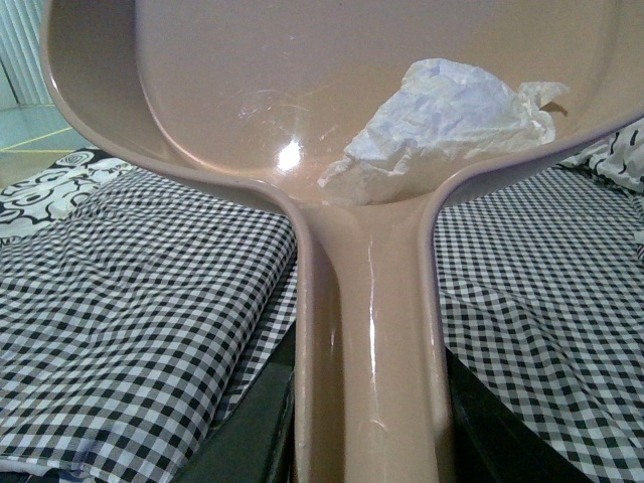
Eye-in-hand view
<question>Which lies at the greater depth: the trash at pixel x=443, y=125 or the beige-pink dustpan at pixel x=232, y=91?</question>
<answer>The beige-pink dustpan is deeper.</answer>
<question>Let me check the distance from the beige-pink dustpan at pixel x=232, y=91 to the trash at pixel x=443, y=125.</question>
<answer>Close to 96 mm.</answer>
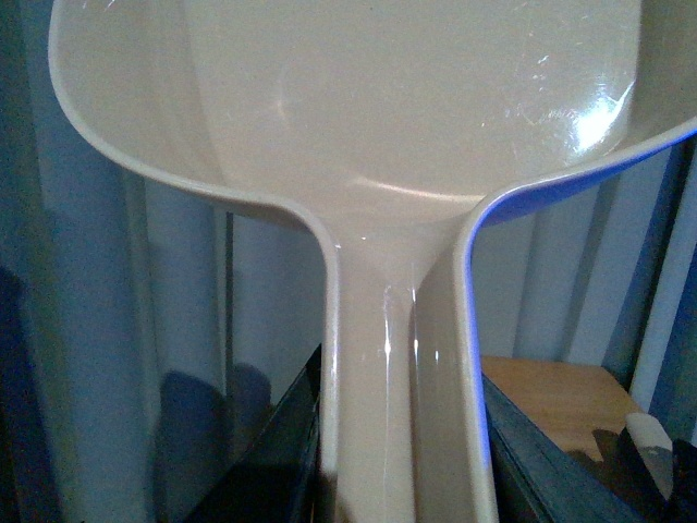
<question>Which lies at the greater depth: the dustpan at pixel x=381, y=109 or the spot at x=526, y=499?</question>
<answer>The dustpan at pixel x=381, y=109 is deeper.</answer>
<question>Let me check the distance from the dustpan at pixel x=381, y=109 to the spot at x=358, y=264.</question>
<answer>Close to 94 mm.</answer>
